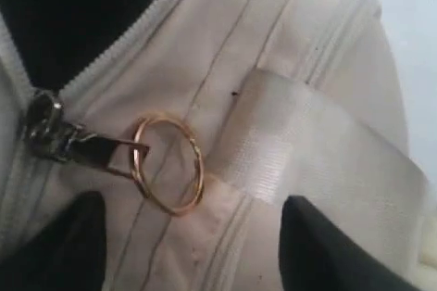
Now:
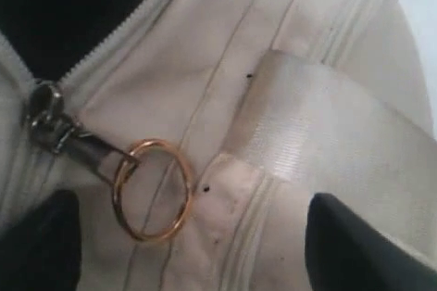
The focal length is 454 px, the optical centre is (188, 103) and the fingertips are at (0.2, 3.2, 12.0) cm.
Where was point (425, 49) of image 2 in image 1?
[398, 62]
